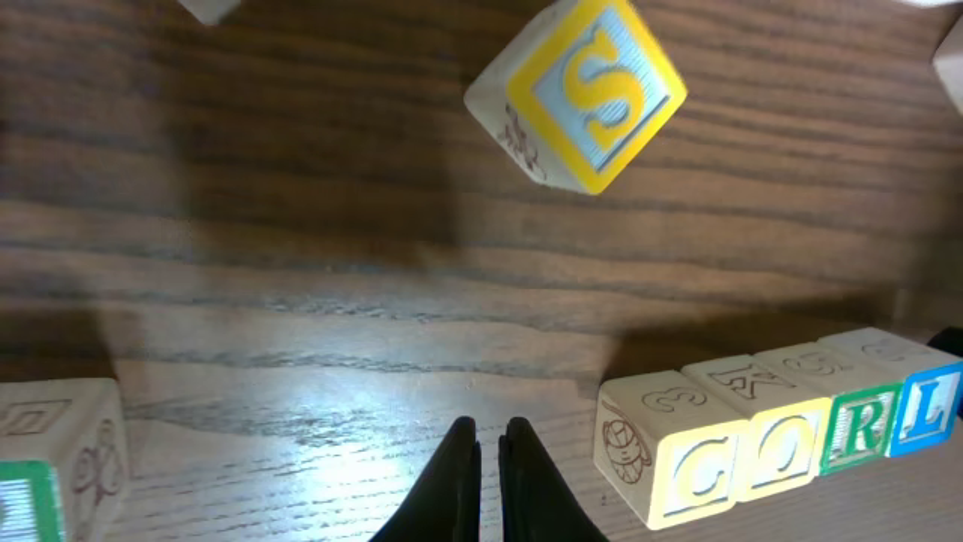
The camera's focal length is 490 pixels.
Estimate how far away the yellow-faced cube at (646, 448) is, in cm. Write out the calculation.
Physical span ≈ 4.0 cm
Edge pixels: (594, 444), (738, 456)
Apparent span = √((738 − 594)² + (456 − 444)²) = 144 px
Depth = focal length × physical span / apparent span = 490 × 4.0 / 144 = 13.6 cm
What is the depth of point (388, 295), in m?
0.12
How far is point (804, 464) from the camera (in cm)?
14.5
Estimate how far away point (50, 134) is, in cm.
9.4
